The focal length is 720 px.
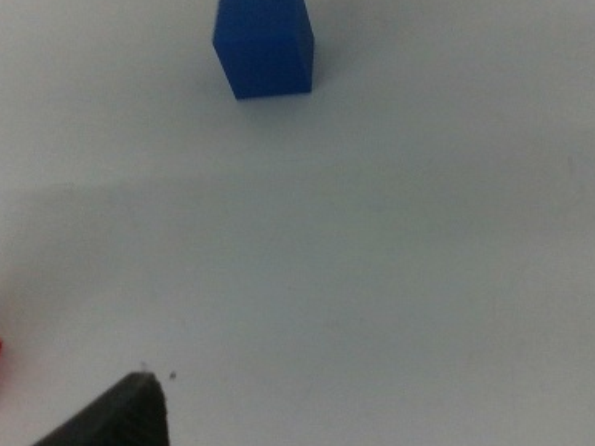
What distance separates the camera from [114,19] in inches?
21.84

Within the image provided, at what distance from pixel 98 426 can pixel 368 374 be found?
270 mm

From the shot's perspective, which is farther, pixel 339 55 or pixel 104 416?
pixel 339 55

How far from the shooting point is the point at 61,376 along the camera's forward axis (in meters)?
0.390

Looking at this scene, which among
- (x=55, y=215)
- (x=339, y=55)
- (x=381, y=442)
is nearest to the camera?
(x=381, y=442)

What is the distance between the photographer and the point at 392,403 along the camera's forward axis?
0.345 m

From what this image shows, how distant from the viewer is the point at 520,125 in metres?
0.423

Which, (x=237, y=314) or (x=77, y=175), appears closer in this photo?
(x=237, y=314)

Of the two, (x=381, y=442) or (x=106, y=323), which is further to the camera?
(x=106, y=323)

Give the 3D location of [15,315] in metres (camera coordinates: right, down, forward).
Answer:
(-0.160, 0.053, 0.419)

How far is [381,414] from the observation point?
13.52 inches

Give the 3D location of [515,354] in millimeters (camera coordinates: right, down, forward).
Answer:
(106, 64, 346)

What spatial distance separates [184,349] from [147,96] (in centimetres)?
19.6

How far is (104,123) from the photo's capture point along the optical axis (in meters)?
0.494

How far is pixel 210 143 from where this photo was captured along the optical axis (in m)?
0.465

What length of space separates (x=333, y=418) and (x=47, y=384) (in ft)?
0.510

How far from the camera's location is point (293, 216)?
419 millimetres

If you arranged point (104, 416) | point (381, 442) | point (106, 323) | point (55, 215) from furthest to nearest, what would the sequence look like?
point (55, 215), point (106, 323), point (381, 442), point (104, 416)

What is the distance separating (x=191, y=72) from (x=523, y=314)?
0.923 ft

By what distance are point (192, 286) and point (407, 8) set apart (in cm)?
24.6

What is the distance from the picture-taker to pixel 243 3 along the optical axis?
45.5 centimetres

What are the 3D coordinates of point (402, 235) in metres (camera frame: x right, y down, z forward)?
(0.058, 0.007, 0.397)

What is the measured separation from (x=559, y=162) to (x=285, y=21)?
0.593 feet
